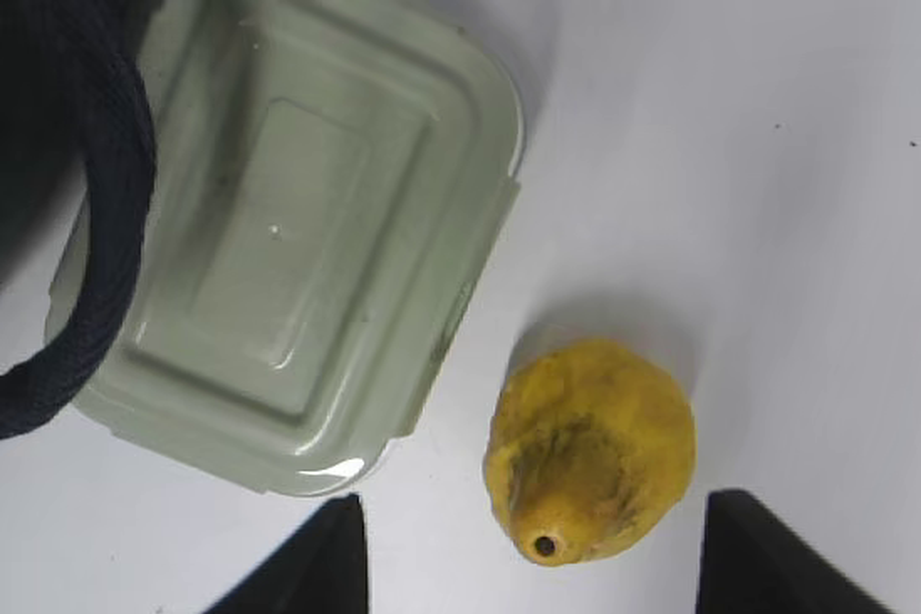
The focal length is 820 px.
Give me the width of the pear @ (x=591, y=450), please. A rough figure will do. Use a full sentence.
Answer:
The real-world width of the pear @ (x=591, y=450) is close to 3 in.
